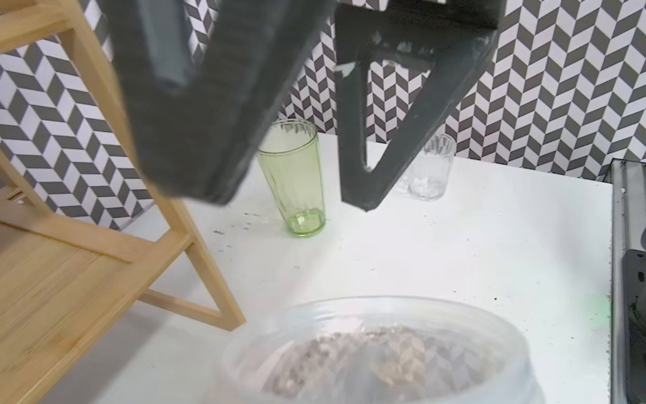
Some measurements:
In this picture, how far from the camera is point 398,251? 46.6 centimetres.
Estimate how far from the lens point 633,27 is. 46.1 centimetres.
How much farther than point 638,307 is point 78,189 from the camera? 26.2 centimetres.
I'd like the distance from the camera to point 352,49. 15.2 centimetres.
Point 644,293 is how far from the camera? 32.1 centimetres.
